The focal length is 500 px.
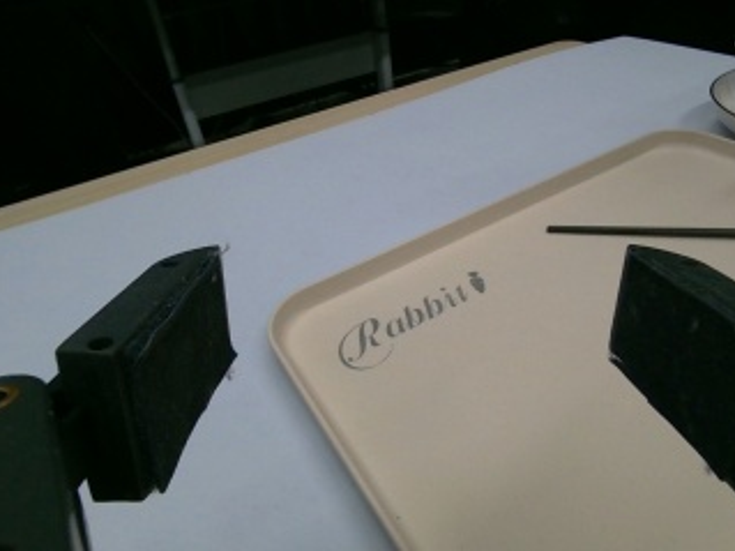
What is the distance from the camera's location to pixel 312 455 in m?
0.227

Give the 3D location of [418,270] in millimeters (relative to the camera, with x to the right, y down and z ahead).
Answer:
(32, -3, 318)

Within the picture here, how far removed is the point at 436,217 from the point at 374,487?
211 mm

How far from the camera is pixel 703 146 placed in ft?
1.282

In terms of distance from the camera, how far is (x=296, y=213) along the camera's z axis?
1.293 ft

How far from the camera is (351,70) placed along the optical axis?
1711mm

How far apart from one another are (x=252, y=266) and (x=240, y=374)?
0.095 m

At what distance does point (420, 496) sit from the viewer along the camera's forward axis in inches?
8.06

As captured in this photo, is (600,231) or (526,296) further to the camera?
(600,231)

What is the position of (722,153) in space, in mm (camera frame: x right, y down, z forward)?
(280, -97, 381)

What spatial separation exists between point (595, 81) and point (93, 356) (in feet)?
1.992

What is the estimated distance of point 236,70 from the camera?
164.1cm

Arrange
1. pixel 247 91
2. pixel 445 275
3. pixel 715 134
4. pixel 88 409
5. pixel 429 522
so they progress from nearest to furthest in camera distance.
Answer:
pixel 88 409 < pixel 429 522 < pixel 445 275 < pixel 715 134 < pixel 247 91

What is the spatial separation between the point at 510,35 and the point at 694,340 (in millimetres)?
1684

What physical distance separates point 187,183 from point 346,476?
329mm

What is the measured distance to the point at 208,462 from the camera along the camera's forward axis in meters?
0.230

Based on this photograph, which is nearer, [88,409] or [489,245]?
[88,409]

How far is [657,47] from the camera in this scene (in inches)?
24.51

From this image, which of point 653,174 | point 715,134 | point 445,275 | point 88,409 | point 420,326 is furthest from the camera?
point 715,134

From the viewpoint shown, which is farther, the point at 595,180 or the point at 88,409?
the point at 595,180

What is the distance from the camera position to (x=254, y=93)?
5.575ft

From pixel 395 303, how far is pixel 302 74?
61.85 inches

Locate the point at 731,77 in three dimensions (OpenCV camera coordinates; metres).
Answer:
(0.330, -0.180, 0.436)
